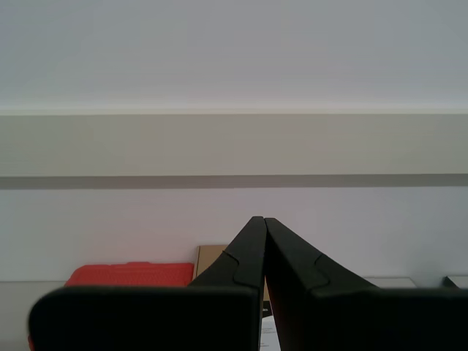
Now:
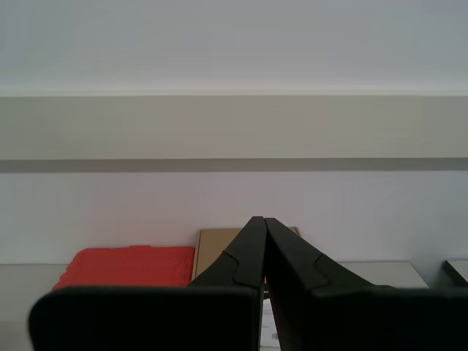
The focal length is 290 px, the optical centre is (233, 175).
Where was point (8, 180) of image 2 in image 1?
out of view
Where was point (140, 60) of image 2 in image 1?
out of view
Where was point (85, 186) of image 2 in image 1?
out of view
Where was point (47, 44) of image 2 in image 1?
out of view
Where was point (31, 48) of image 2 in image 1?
out of view
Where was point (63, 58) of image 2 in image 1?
out of view
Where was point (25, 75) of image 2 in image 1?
out of view
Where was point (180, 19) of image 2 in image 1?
out of view
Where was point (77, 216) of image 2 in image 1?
out of view
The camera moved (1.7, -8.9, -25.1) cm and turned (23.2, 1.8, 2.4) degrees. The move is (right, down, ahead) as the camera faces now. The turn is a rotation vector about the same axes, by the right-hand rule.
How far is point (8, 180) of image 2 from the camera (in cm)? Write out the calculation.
In image 1: out of view, so can't triangulate
Depth ≈ 40.5 cm
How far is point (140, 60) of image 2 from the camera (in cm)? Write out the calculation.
In image 1: out of view, so can't triangulate
Depth ≈ 38.2 cm
